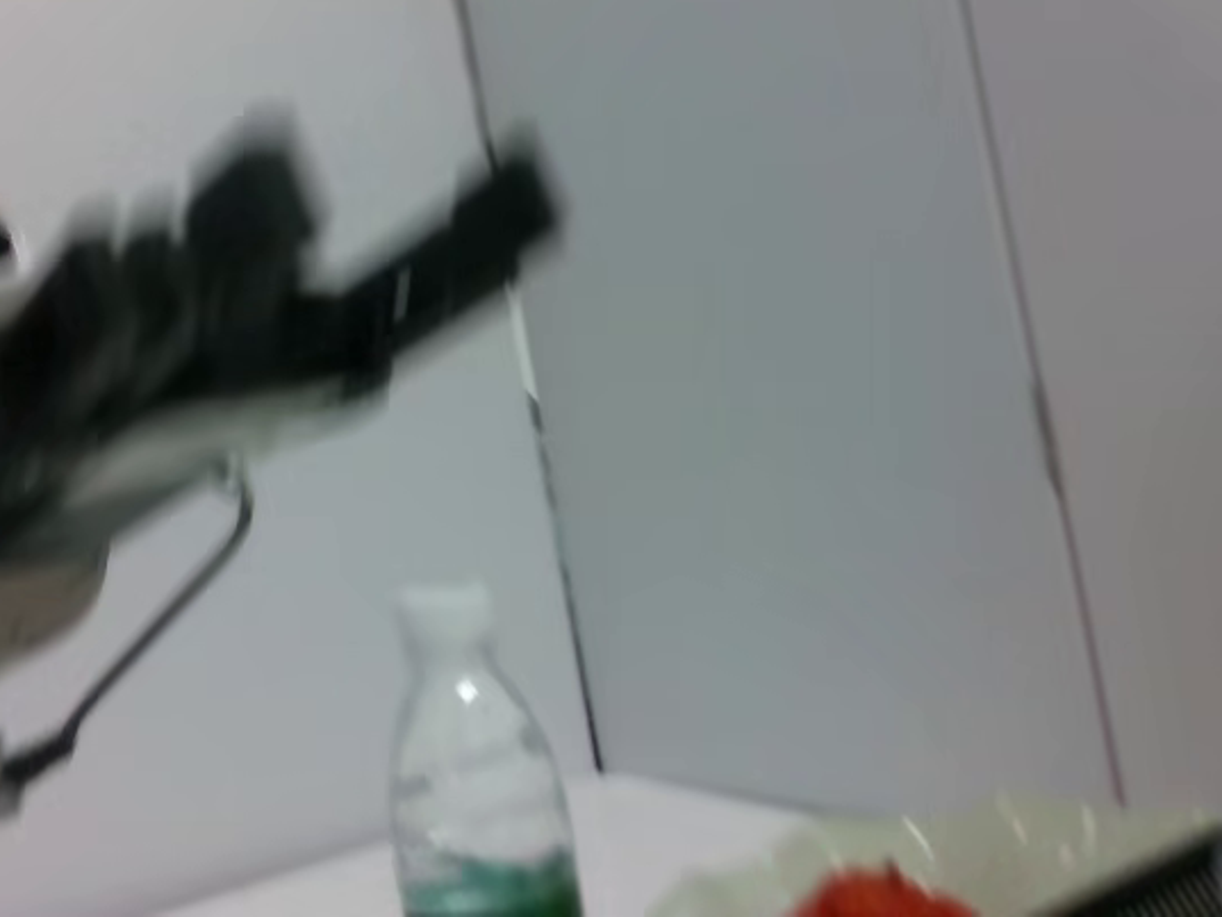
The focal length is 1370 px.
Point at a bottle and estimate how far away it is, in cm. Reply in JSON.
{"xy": [469, 783], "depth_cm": 44.8}
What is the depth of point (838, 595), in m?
0.730
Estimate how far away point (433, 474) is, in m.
0.908
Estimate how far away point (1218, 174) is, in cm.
53.3
